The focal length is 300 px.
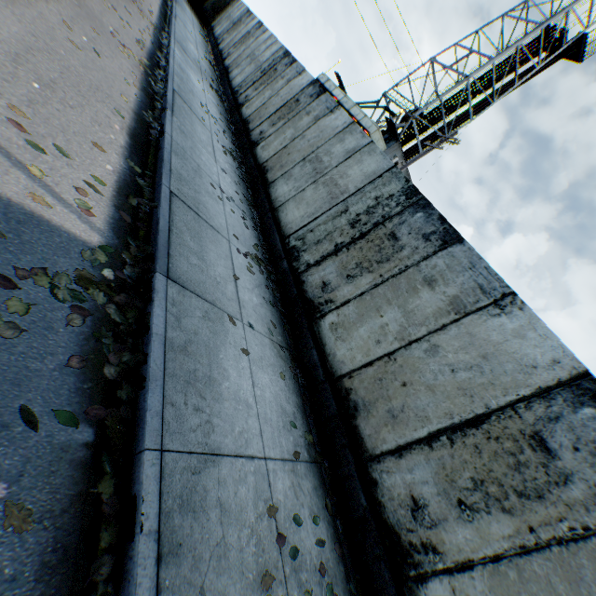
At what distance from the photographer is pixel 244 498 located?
2.70 meters

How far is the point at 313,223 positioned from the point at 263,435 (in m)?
4.81

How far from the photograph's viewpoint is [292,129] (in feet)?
30.6

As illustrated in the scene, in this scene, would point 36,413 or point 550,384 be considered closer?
point 36,413

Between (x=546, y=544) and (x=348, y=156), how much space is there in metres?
7.43

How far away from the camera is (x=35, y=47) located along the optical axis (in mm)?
3779

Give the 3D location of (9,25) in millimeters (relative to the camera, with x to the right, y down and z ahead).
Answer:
(-3434, -3246, 3551)

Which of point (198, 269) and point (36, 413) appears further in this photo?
point (198, 269)

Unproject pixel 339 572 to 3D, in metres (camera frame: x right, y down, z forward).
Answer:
(0.46, 3.07, 3.34)

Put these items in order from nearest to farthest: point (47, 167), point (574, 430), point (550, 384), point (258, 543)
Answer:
point (258, 543)
point (47, 167)
point (574, 430)
point (550, 384)

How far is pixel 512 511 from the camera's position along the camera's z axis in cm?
318

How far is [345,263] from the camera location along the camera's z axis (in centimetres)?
587

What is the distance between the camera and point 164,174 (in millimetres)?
4609

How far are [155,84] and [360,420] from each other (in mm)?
8535

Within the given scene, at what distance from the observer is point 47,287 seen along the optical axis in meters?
2.33

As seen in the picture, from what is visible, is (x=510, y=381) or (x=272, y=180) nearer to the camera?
(x=510, y=381)

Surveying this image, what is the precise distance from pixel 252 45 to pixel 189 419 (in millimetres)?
19218

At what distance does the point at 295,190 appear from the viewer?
307 inches

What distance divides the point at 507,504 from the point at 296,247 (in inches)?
214

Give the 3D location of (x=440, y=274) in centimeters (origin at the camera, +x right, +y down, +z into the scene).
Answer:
(229, -38, 477)

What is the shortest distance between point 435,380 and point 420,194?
139 inches

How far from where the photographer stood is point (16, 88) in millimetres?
3127

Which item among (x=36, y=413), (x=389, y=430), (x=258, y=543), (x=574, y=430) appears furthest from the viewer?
(x=389, y=430)
